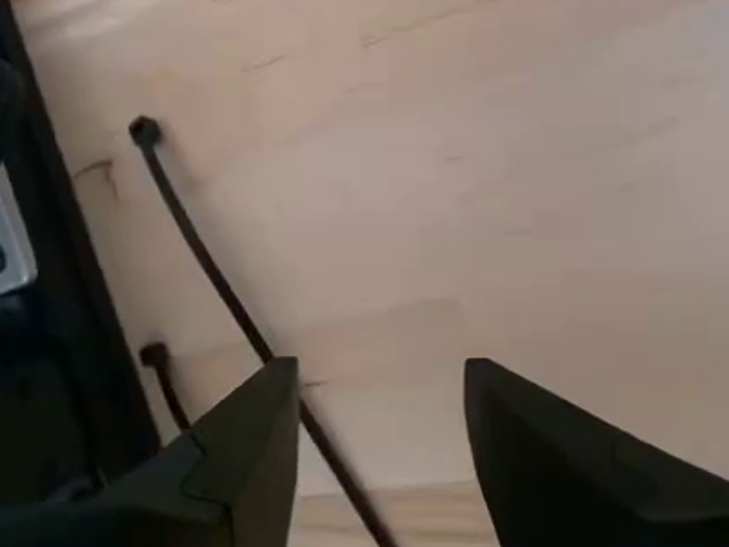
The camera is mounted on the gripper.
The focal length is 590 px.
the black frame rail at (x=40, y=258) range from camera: 0.142 metres
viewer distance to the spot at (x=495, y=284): 0.130 metres
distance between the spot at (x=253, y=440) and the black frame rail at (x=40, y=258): 0.101 metres
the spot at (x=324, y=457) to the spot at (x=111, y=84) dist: 0.109 metres
